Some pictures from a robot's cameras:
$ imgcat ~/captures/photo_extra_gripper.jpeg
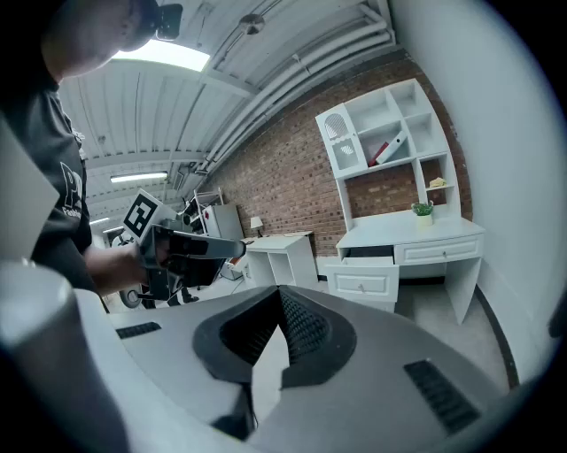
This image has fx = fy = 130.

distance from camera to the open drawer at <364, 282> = 2 feet.
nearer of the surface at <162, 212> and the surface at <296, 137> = The surface at <162, 212>.
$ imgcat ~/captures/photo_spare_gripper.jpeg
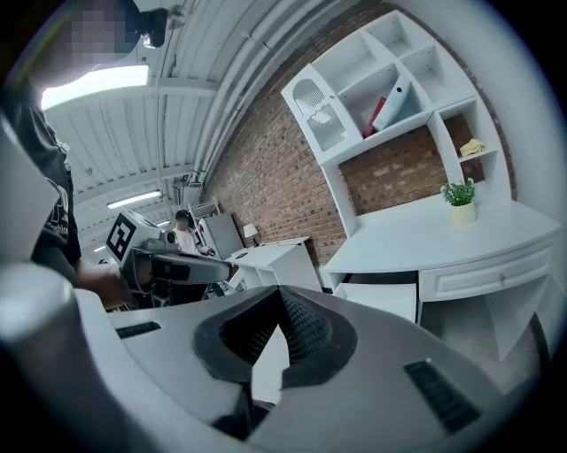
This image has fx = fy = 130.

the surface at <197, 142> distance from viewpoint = 7 feet.
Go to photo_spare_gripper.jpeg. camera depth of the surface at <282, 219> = 5 feet.
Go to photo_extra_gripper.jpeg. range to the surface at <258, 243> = 6 feet.
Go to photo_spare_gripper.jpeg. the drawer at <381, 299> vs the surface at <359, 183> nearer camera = The drawer at <381, 299>.
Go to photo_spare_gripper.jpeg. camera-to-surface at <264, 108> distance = 4 feet.
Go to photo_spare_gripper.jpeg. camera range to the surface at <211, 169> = 9 feet.
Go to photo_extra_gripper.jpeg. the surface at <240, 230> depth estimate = 9 feet.
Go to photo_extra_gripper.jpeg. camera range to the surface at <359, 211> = 4 feet.
